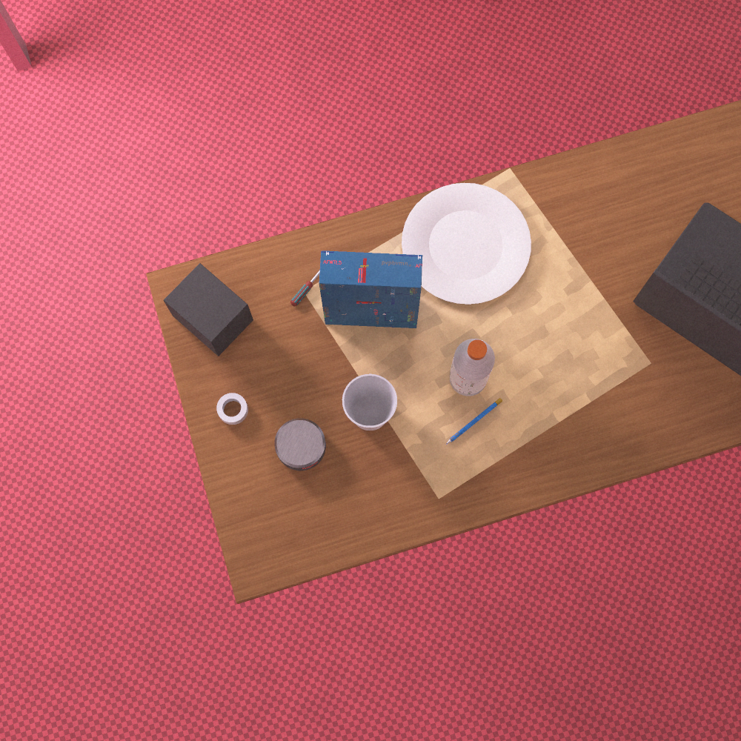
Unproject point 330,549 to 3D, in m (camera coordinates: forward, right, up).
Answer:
(1.827, -0.066, -0.297)

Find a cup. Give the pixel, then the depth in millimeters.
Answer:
[369,401], 1886 millimeters

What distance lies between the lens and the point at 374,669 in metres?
2.433

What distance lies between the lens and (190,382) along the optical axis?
1.901 m

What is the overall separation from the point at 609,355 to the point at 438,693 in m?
0.935

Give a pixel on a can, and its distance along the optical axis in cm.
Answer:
[300, 444], 183.7 cm

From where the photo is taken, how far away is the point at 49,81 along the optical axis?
280.6 cm

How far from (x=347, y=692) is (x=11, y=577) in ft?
2.630

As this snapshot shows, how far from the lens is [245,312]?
186.3 cm

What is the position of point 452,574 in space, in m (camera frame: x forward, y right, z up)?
(2.485, 0.185, -0.461)

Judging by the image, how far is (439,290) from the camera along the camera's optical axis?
6.324 feet

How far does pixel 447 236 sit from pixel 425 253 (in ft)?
0.168

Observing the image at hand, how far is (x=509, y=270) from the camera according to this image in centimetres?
193.7

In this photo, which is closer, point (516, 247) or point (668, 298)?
point (668, 298)

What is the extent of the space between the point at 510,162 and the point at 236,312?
114.9 centimetres

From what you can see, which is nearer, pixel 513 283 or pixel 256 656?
pixel 513 283

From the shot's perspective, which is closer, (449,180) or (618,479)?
(618,479)

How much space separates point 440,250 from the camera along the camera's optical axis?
1.955m

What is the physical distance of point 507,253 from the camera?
194.9 centimetres
